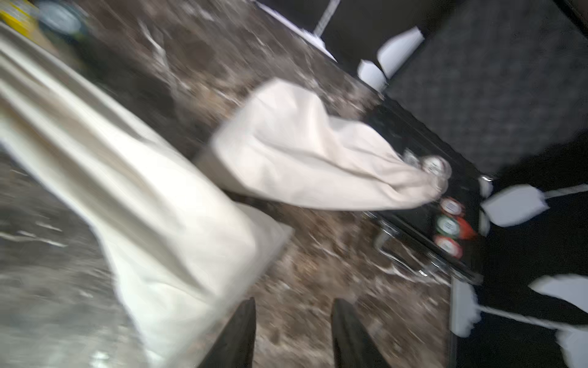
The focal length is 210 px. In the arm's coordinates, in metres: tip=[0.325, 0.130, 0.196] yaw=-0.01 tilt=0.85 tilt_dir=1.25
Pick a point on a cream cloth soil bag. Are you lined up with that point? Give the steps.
Cream cloth soil bag: pixel (188, 246)
Where the gripper would land, going straight down: (244, 279)
Offset right in the picture ≈ -0.058 m
Offset up in the picture ≈ 0.029 m
Picture right, in the arm's axes = (cos(yaw), sin(yaw)) = (cos(-0.01), sin(-0.01)) = (1.000, -0.010)
Picture up, in the arm's axes = (-sin(yaw), cos(yaw)) = (0.010, 1.000)
Move = offset right * picture right + offset up * picture up = -0.058 * (1.000, -0.010) + 0.029 * (0.010, 1.000) = (-0.058, 0.030) m
Target = tip + move = (0.325, 0.130) + (-0.058, 0.030) = (0.267, 0.160) m
Length of the move = sqrt((-0.058)^2 + 0.030^2) = 0.065 m
Lined up (within 0.02 m)? 0.065 >= 0.02, so no
